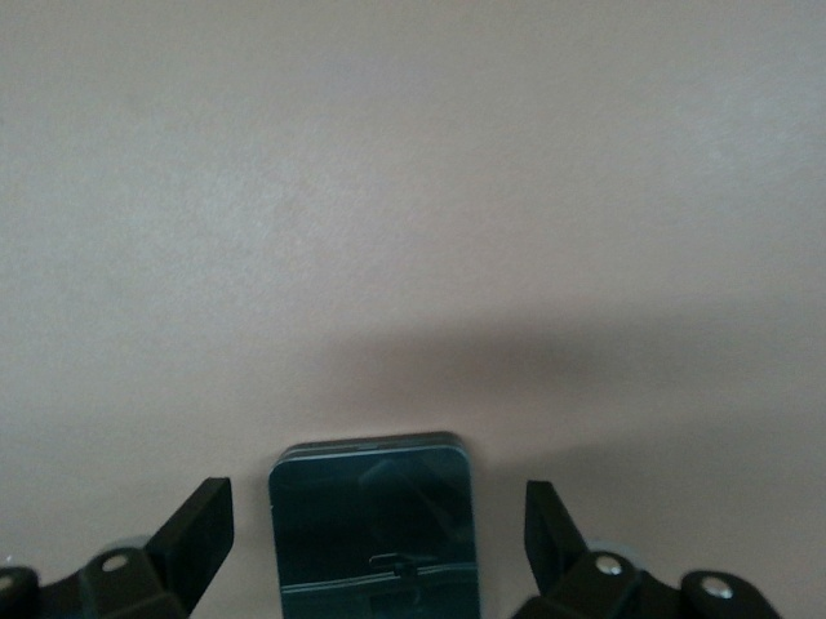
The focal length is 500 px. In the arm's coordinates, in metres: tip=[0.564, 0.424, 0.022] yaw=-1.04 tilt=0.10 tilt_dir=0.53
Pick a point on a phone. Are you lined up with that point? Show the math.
Phone: at (374, 512)
Where the gripper would land: (385, 481)
Offset right in the image ≈ -0.004 m
Offset up in the image ≈ -0.011 m
Image right, in the arm's axes = (cos(yaw), sin(yaw)) = (cos(-1.04), sin(-1.04)) = (0.506, -0.862)
Image up, in the arm's axes = (-sin(yaw), cos(yaw)) = (0.862, 0.506)
Move = offset right × image right + offset up × image up = -0.004 × (0.506, -0.862) + (-0.011) × (0.862, 0.506) = (-0.012, -0.002) m
New position = tip + move = (0.564, 0.424) + (-0.012, -0.002) = (0.552, 0.422) m
Distance to move = √((-0.012)² + (-0.002)²) = 0.012 m
Lined up (within 0.02 m)? 0.012 < 0.02, so yes
